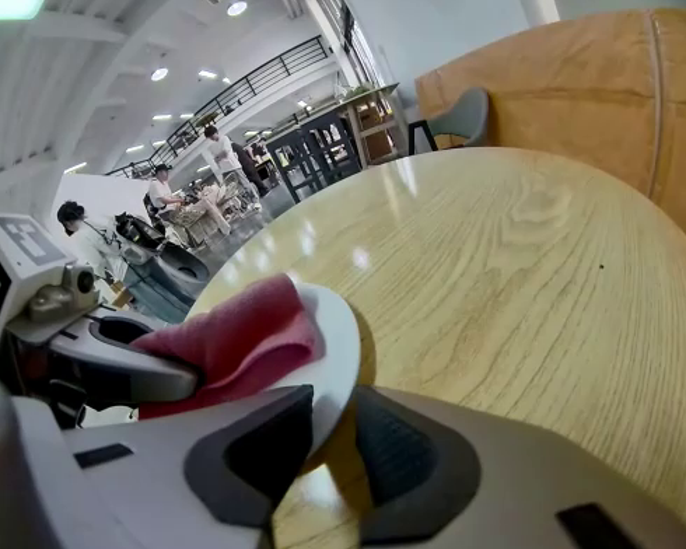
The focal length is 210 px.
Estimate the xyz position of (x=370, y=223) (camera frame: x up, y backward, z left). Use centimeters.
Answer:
(6.3, -25.6, -3.4)

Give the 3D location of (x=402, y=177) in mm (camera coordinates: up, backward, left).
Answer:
(163, -331, -100)

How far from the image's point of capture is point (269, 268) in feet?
0.900

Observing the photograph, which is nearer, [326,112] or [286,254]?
[286,254]

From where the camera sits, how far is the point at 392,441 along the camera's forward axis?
0.069 m

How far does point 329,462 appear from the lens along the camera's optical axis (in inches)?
3.42

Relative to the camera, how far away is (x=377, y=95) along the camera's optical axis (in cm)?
164.2

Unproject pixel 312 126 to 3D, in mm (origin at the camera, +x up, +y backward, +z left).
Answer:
(1547, -1940, 302)

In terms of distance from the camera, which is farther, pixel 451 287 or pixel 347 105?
pixel 347 105

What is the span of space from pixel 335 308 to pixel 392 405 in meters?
0.085

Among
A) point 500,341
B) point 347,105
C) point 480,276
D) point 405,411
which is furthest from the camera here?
point 347,105

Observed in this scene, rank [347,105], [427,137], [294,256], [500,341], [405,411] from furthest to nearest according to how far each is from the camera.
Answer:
[347,105]
[427,137]
[294,256]
[500,341]
[405,411]

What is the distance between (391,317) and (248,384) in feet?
0.371

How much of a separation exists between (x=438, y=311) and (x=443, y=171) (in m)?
0.259

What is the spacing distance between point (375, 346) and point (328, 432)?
0.060m

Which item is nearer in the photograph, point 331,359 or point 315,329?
point 331,359

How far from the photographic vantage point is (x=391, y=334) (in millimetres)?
133

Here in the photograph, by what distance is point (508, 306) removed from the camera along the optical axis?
111mm

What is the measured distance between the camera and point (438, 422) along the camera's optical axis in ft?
0.202

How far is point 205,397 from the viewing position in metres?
0.124

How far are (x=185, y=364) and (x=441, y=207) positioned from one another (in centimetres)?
28.2

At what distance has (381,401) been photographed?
8.3 cm

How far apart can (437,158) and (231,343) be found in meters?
0.413
